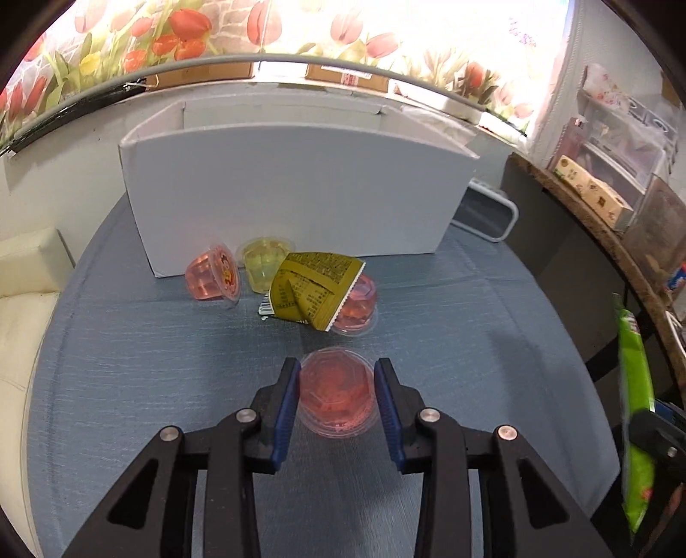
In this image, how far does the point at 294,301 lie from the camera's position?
170 millimetres

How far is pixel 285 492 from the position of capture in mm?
112

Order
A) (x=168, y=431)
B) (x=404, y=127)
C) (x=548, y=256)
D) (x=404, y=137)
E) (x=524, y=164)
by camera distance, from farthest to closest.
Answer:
(x=548, y=256) → (x=524, y=164) → (x=404, y=127) → (x=404, y=137) → (x=168, y=431)

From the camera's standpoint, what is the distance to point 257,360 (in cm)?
16.1

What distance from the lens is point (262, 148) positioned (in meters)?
0.14

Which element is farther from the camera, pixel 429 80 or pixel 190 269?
pixel 429 80

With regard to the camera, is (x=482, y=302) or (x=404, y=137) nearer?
(x=404, y=137)

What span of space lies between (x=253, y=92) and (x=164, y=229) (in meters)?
0.37

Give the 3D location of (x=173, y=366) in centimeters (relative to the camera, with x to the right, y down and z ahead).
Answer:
(-10.8, 4.5, 14.4)

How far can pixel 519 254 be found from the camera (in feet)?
2.90

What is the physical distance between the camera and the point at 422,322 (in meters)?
0.21

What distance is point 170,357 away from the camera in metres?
0.15

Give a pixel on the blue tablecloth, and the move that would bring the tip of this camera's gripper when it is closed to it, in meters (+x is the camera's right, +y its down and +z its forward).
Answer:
(128, 365), offset (-0.143, 0.012, 0.003)

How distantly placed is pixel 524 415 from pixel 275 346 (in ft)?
0.68

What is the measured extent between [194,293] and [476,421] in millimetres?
226

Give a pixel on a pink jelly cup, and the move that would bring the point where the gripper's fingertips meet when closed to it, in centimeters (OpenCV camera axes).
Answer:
(337,397), offset (0.0, 0.6, -2.8)

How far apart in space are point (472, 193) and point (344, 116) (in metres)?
0.20

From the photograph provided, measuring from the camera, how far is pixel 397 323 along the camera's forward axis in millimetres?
203

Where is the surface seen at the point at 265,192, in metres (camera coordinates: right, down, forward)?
(-0.050, -0.071, 0.167)
